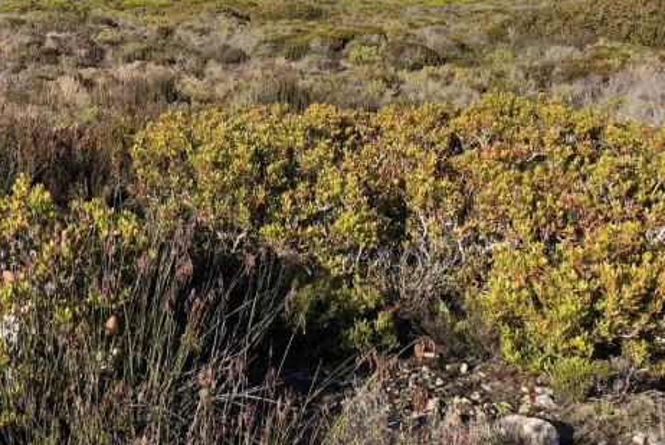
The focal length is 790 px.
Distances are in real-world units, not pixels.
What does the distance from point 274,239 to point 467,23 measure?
20603mm

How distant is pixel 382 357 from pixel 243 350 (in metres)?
0.84

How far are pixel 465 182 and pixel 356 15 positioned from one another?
76.4 feet

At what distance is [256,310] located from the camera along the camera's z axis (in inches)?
155

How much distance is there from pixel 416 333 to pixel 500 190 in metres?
1.05

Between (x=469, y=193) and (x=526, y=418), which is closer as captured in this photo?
(x=526, y=418)

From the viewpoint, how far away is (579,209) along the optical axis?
4.51 meters

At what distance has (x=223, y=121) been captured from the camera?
556 centimetres

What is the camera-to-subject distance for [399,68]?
13.8 m

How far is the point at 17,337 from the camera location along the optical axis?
2823mm

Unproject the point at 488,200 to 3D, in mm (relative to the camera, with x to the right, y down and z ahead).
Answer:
(889, -133, 4576)

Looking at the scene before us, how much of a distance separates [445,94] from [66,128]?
5882 mm

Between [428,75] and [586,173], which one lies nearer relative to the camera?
[586,173]

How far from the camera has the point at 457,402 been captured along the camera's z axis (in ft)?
11.5

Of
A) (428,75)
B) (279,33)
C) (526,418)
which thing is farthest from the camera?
(279,33)

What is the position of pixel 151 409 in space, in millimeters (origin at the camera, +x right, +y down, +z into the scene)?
(-605, 617, 2670)

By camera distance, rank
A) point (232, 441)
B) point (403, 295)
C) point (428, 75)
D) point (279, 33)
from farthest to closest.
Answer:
point (279, 33) → point (428, 75) → point (403, 295) → point (232, 441)

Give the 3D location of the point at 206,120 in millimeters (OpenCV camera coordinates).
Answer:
(-923, -750, 5660)

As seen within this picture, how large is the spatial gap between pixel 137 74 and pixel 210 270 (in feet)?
25.8

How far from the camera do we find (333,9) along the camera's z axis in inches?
1138

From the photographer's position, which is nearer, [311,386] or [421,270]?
[311,386]

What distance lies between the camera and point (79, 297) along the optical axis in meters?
3.08

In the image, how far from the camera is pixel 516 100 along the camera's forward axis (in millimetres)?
6794
